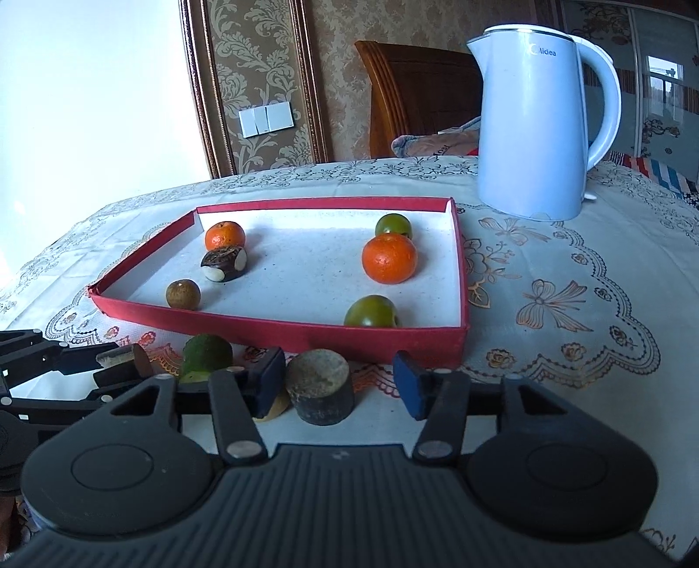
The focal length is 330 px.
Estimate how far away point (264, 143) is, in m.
0.96
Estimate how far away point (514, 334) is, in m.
0.19
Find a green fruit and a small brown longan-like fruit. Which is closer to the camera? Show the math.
Green fruit: at (375, 310), depth ≈ 18.3 cm
Small brown longan-like fruit: at (183, 294), depth ≈ 23.9 cm
Depths: 18.3 < 23.9
Closer to the camera: green fruit
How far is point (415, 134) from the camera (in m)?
1.18
